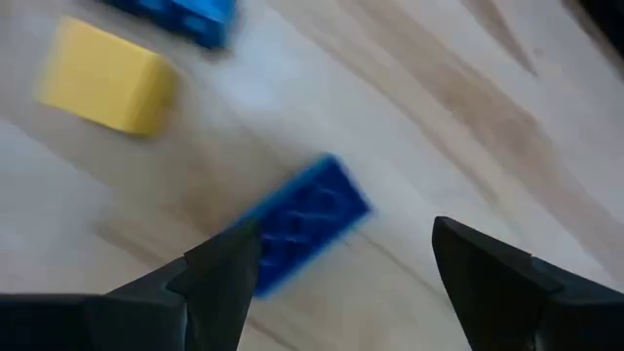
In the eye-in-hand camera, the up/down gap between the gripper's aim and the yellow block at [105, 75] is 51 millimetres up.
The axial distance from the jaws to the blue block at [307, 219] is 22 millimetres.
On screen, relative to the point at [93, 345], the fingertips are higher.
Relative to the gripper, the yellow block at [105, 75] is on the left.
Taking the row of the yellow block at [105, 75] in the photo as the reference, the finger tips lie below it.
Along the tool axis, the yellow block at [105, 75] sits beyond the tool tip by 16 millimetres.
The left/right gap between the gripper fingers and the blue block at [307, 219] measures 14 millimetres left.
